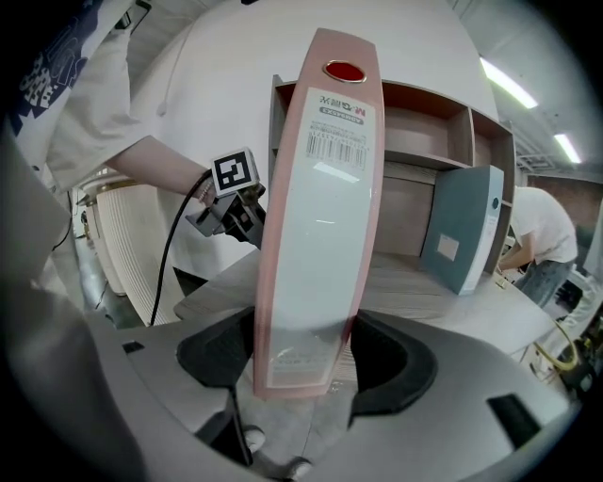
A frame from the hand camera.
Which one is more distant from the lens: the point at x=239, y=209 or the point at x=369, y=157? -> point at x=239, y=209
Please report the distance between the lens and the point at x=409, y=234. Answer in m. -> 0.482
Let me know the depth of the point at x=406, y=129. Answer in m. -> 0.382
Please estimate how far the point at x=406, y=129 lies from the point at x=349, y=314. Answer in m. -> 0.658
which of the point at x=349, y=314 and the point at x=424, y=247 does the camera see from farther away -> point at x=424, y=247
